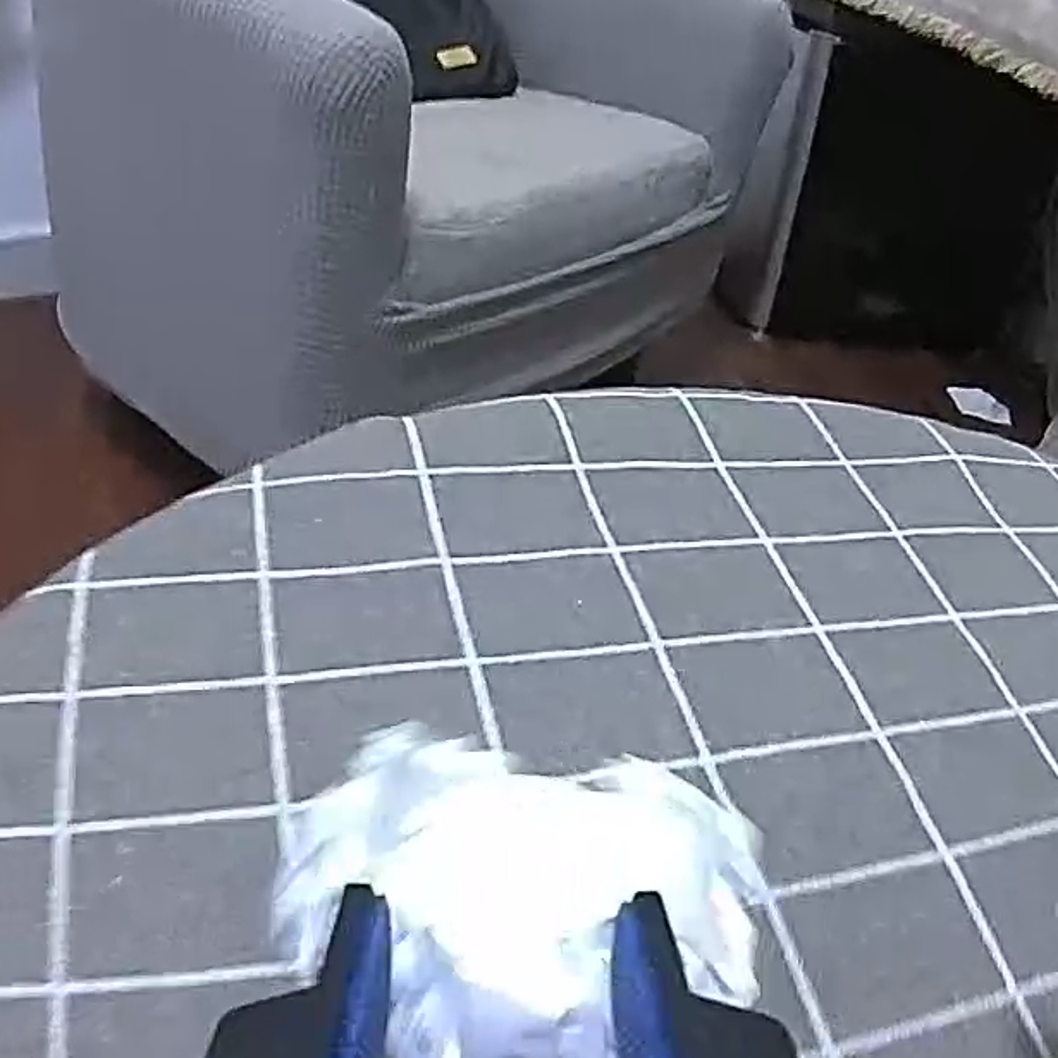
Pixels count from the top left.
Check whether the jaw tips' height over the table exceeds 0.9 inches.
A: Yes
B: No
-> A
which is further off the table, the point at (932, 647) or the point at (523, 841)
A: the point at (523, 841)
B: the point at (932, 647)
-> A
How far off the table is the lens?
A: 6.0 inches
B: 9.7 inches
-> A
